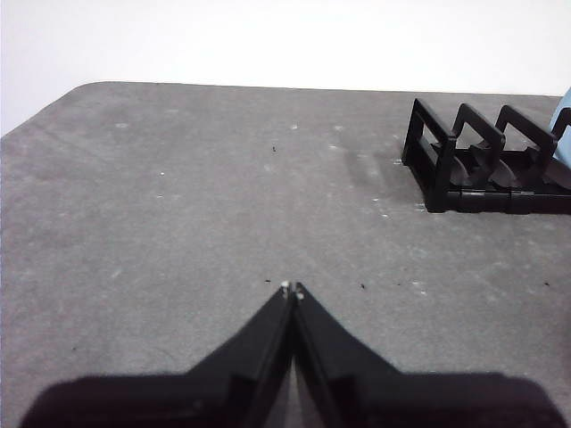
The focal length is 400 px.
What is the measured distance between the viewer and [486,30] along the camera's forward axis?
0.724 meters

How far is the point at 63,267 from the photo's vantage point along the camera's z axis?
1.038 feet

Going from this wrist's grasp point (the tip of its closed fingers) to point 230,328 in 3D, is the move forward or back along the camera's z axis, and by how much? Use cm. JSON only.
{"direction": "forward", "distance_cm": 14.1}

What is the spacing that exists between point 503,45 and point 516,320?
2.077 ft

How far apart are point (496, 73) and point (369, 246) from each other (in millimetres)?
596

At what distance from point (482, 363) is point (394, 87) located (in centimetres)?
62.5

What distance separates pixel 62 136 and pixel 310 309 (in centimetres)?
52.8

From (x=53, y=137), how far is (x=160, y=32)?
0.292 meters

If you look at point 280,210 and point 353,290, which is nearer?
point 353,290

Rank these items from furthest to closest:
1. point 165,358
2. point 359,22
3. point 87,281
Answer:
point 359,22
point 87,281
point 165,358

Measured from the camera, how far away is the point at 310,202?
417mm

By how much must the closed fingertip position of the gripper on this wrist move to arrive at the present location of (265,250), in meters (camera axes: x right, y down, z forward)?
(-0.023, 0.004, 0.214)

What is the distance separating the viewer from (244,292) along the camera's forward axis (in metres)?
0.304

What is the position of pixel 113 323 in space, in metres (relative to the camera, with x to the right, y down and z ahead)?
(-0.120, 0.073, 0.273)

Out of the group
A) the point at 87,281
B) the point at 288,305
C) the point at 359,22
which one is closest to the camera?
the point at 288,305

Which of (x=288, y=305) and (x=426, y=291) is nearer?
(x=288, y=305)

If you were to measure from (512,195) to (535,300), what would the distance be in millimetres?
134

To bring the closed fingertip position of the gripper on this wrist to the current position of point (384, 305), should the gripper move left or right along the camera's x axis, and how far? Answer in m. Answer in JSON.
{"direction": "right", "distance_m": 0.068}

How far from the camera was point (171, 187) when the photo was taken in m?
0.428

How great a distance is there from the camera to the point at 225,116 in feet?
2.025

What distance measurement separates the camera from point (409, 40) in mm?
730

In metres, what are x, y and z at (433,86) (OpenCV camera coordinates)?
(0.270, -0.245, 0.780)

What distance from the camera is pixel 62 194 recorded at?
1.332 feet

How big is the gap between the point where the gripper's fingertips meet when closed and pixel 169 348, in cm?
15.9

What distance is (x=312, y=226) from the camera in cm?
38.0

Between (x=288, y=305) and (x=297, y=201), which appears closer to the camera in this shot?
(x=288, y=305)

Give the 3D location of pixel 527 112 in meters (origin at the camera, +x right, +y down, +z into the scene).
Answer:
(0.402, -0.174, 0.694)
